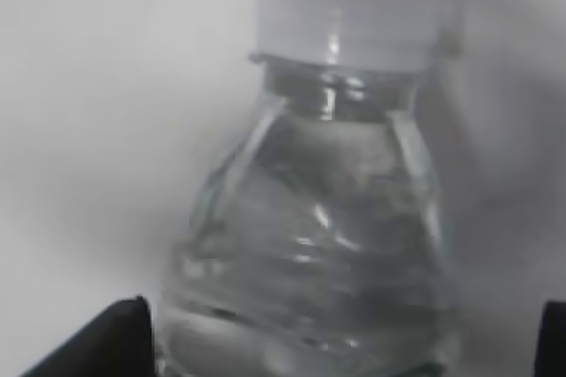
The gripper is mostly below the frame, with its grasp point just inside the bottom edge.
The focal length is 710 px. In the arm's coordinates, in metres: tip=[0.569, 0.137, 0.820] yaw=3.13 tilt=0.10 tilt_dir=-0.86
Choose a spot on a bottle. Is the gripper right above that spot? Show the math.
Bottle: at (315, 278)
Where the gripper would land: (349, 316)
Offset right in the picture ~ -0.007 m
Offset up in the picture ~ 0.006 m
Picture right, in the arm's axes = (cos(yaw), sin(yaw)) = (cos(3.13), sin(3.13)) = (-1.000, 0.012)
Picture up, in the arm's axes = (-sin(yaw), cos(yaw)) = (-0.012, -1.000)
Move = offset right * picture right + offset up * picture up = -0.007 * (-1.000, 0.012) + 0.006 * (-0.012, -1.000) = (0.007, -0.006) m
New position = tip + move = (0.569, 0.137) + (0.007, -0.006) = (0.576, 0.131) m
Distance to move = sqrt(0.007**2 + (-0.006)**2) = 0.009 m
Lined up (within 0.02 m)? 0.009 < 0.02, so yes
